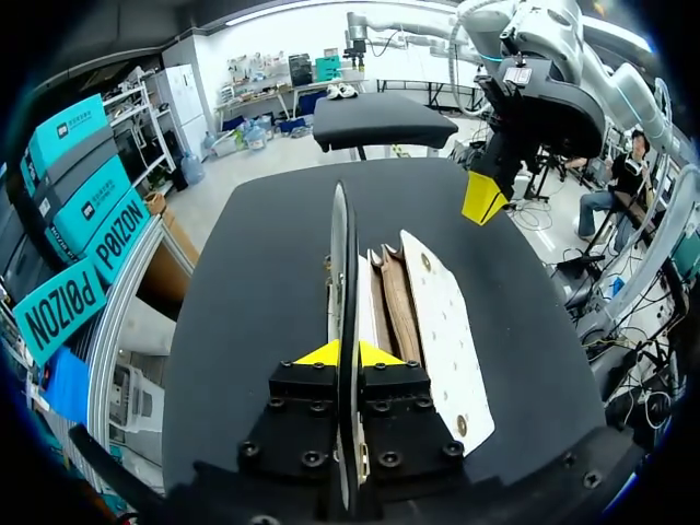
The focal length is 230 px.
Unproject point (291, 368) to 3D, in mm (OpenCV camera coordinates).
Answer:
(-24, 44, 87)

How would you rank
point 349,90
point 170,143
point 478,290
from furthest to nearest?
point 170,143
point 349,90
point 478,290

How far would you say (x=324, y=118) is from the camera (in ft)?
3.596

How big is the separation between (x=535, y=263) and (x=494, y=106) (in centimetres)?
36.2

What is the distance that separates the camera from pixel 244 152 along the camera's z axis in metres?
3.214

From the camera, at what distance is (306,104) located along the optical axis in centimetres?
344.0

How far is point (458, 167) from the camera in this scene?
610 mm

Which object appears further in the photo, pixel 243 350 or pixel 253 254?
pixel 253 254

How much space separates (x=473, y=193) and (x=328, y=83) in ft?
13.949

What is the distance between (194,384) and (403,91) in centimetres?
489.3

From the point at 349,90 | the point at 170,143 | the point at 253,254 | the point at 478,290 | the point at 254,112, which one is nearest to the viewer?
the point at 478,290

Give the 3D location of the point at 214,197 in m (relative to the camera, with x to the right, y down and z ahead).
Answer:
(-1.565, -0.740, 2.302)

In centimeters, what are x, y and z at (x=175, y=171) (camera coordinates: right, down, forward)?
(-261.1, -135.0, 256.1)

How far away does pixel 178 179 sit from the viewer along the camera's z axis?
8.624ft

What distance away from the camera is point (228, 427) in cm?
21.8

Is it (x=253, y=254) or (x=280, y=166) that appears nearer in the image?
(x=253, y=254)

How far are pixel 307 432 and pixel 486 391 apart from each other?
28.0cm

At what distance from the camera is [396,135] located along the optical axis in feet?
3.085

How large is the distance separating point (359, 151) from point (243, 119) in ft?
12.363

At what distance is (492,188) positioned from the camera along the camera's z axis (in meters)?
0.162

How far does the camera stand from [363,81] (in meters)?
3.289

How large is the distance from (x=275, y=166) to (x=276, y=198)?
7.790ft

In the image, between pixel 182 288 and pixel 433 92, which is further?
pixel 433 92
